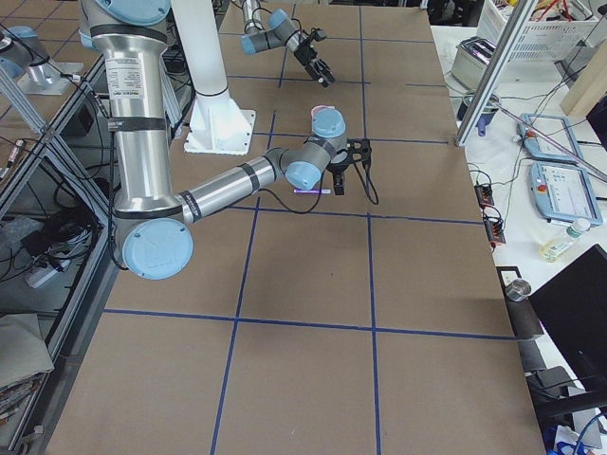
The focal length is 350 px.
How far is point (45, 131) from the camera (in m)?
1.55
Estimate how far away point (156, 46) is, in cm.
57.6
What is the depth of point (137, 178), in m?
0.60
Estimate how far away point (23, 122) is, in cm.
150.4
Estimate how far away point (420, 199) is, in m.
1.28
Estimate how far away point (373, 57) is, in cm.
184.1
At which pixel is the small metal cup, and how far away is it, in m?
(518, 290), 1.086 m
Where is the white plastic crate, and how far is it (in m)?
(552, 27), 1.830 m
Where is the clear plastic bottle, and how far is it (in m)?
(552, 249), 1.208 m
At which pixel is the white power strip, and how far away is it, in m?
(33, 280), 1.868 m
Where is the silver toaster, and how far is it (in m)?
(473, 55), 1.752 m
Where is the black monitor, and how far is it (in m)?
(571, 308), 0.858 m
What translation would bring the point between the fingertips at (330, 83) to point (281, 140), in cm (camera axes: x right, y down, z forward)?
-19.8, 19.8, 9.9
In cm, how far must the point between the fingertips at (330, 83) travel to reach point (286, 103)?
30.1
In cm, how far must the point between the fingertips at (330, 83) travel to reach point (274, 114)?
31.3
